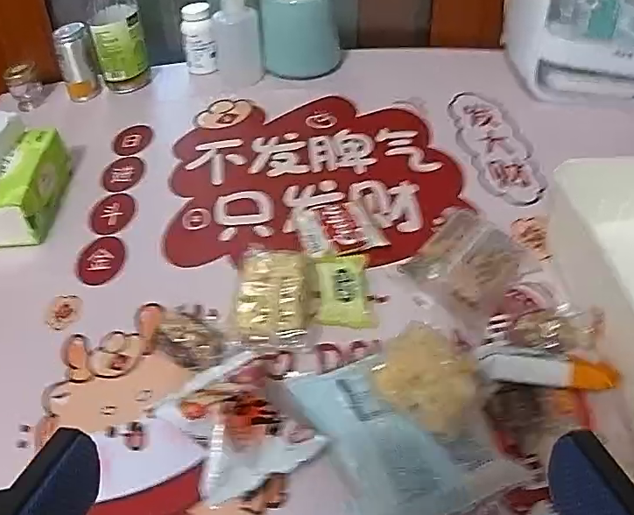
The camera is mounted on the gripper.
Is it pixel (500, 245) or pixel (258, 38) that's closer to the camera?
pixel (500, 245)
Is pixel (553, 250) more remote from the camera than pixel (152, 471)? Return a boolean.
true
Pixel (7, 160) or pixel (540, 416): which one is nearer the camera?
pixel (540, 416)
Give me the depth of pixel (27, 407).
16.0 inches
How much distance lies between pixel (540, 416) and pixel (7, 160), point to point?
22.6 inches
